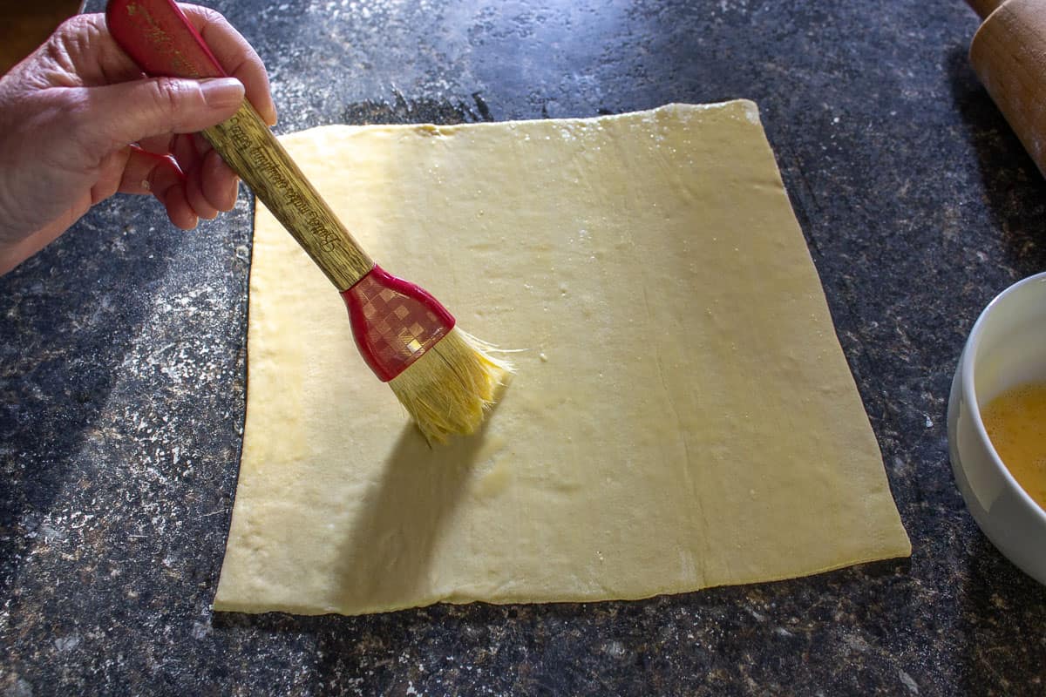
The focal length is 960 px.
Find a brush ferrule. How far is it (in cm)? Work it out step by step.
Location: (393, 321)
Edge pixels: (359, 280), (422, 355)
Apparent size = sqrt((422 - 359)^2 + (355 - 280)^2) = 98 px
True size ≈ 3.7 cm
Depth = focal length * true size / apparent size = 960 * 3.7 / 98 = 36.2 cm
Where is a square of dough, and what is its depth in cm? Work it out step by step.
Location: (596, 398)
Edge pixels: (251, 414), (837, 341)
Apparent size = sqrt((837 - 251)^2 + (414 - 341)^2) = 591 px
True size ≈ 24.0 cm
Depth = focal length * true size / apparent size = 960 * 24.0 / 591 = 39.0 cm
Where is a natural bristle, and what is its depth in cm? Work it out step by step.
Location: (451, 386)
Edge pixels: (414, 419), (493, 347)
Apparent size = sqrt((493 - 414)^2 + (419 - 347)^2) = 107 px
True size ≈ 4.2 cm
Depth = focal length * true size / apparent size = 960 * 4.2 / 107 = 37.7 cm
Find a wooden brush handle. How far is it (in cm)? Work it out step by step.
Location: (288, 195)
Edge pixels: (228, 120), (357, 279)
Apparent size = sqrt((357 - 228)^2 + (279 - 120)^2) = 205 px
True size ≈ 7.1 cm
Depth = focal length * true size / apparent size = 960 * 7.1 / 205 = 33.2 cm
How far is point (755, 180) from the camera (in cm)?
44.6
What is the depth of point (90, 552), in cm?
37.1
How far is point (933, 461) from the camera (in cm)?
38.2
